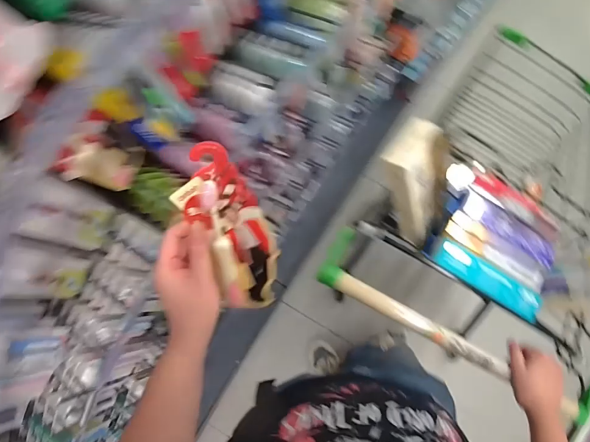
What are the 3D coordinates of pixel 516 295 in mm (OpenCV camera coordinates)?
(374, 116, 548)

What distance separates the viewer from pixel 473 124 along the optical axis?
1.01 meters

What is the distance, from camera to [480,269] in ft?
1.85

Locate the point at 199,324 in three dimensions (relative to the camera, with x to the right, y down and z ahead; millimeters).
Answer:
(-104, 108, 384)

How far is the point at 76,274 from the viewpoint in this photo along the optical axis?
1.524 feet

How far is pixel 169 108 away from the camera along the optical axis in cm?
41.6

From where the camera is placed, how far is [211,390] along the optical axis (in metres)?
1.21

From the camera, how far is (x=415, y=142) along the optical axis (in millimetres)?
580

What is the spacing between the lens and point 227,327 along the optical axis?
106.5cm

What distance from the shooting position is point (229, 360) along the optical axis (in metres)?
1.18

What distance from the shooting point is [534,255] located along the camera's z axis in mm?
553
